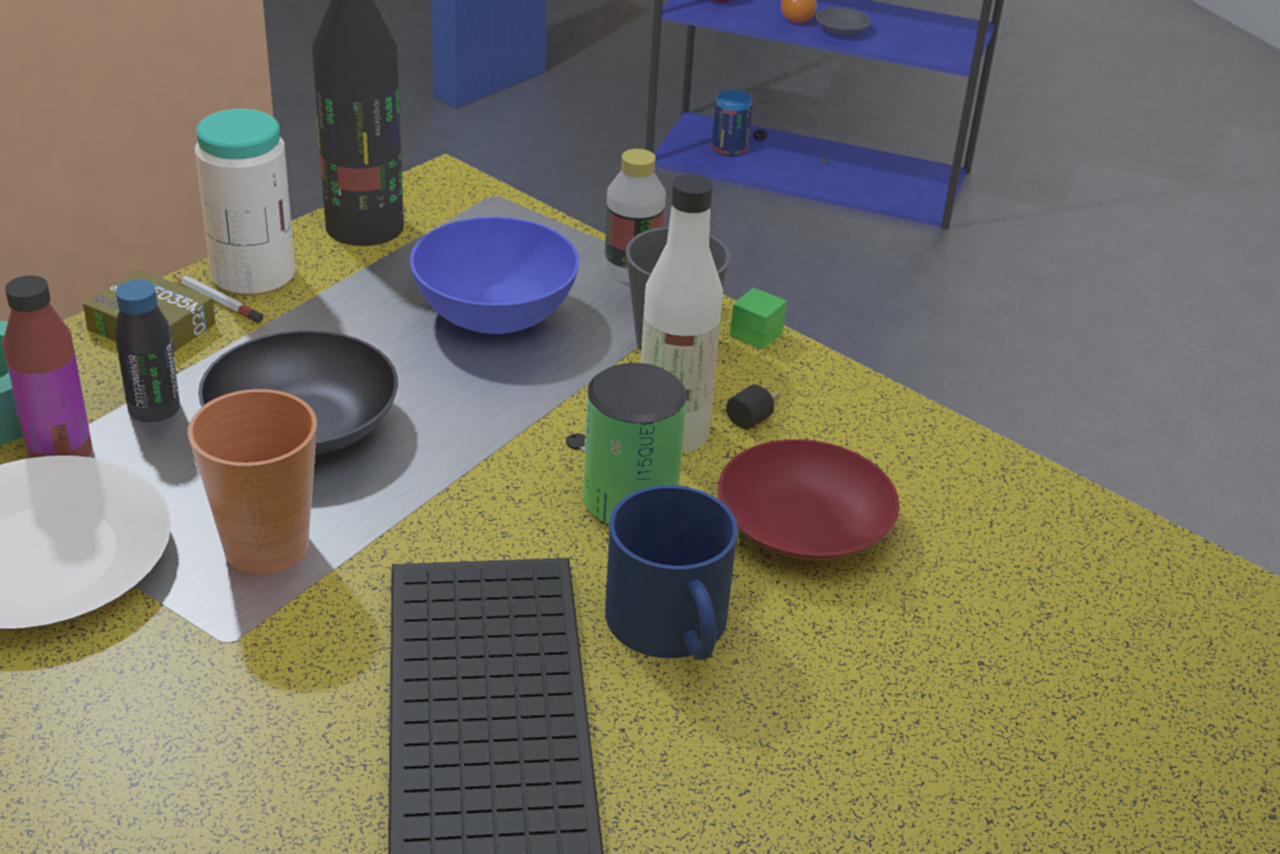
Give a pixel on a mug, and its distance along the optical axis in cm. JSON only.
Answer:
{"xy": [667, 594], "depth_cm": 110.8}

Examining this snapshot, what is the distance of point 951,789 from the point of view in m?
1.063

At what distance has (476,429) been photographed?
1.341 metres

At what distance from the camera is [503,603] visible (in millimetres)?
1156

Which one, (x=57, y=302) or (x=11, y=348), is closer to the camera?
(x=11, y=348)

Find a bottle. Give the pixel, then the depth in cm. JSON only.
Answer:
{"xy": [631, 208], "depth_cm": 148.5}

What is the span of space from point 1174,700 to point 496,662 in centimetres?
47.1

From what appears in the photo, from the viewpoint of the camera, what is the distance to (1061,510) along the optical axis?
129.8 centimetres

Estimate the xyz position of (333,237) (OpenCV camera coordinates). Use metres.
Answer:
(-0.294, -0.182, 1.567)

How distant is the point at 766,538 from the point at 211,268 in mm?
585

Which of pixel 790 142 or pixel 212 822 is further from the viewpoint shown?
pixel 790 142

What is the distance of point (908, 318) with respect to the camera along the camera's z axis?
2.854m

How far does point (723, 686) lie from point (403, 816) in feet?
0.800

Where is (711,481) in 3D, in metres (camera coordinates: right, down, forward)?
(0.057, 0.043, 1.304)

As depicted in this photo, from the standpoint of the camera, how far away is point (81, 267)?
181.6 centimetres

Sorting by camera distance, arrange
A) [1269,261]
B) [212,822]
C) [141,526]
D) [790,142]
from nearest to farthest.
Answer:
1. [212,822]
2. [141,526]
3. [1269,261]
4. [790,142]

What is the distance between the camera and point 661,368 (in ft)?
4.049

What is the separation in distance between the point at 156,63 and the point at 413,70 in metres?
1.807

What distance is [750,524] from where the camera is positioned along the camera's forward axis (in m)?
1.254
